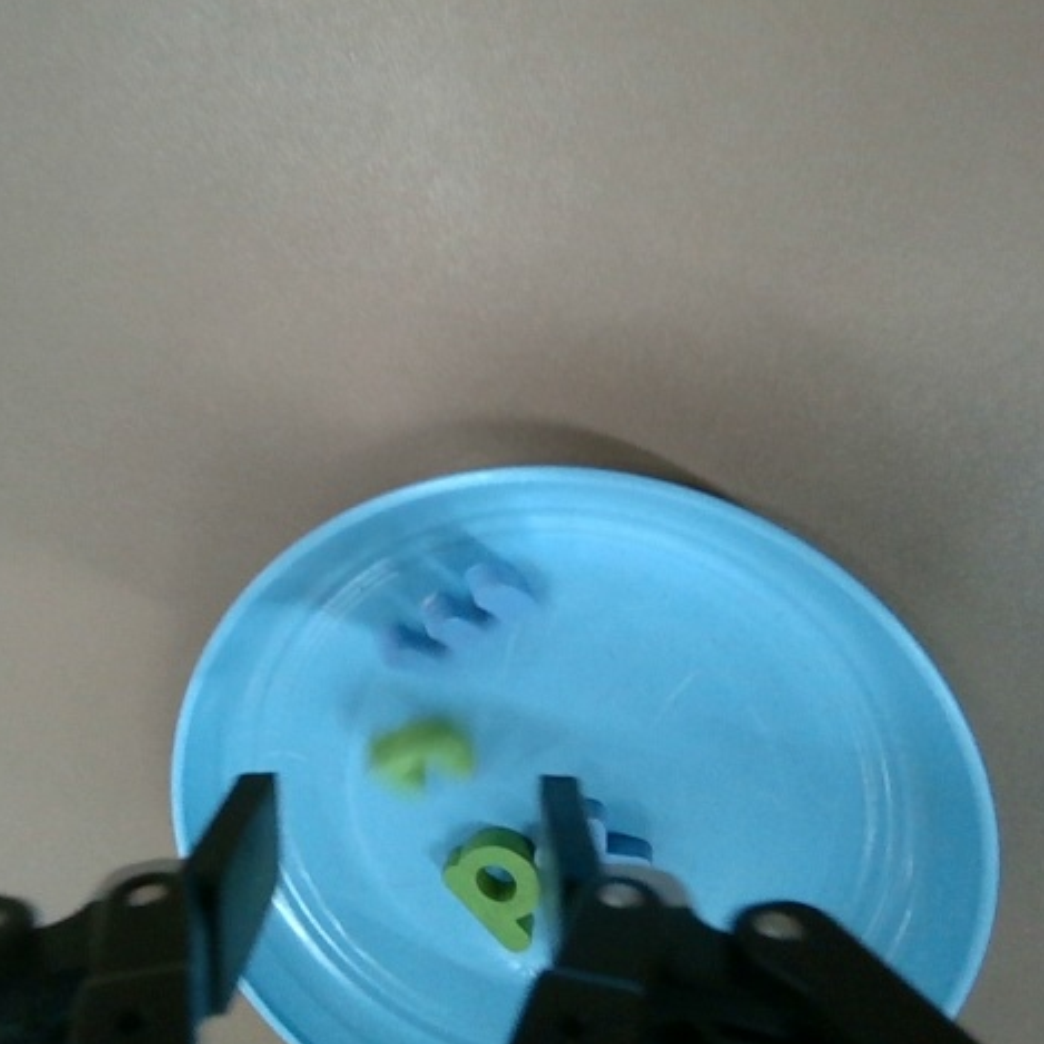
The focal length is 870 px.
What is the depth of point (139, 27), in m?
0.20
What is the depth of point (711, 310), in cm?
19.5
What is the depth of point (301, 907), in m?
0.25
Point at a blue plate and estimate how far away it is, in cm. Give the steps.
Location: (755, 722)
Opposite edges: (173, 784), (965, 721)
Apparent size = √((965 - 173)² + (784 - 721)²) = 795 px
Actual size ≈ 19.1 cm
Depth = focal length × actual size / apparent size = 870 × 19.1 / 795 = 20.9 cm
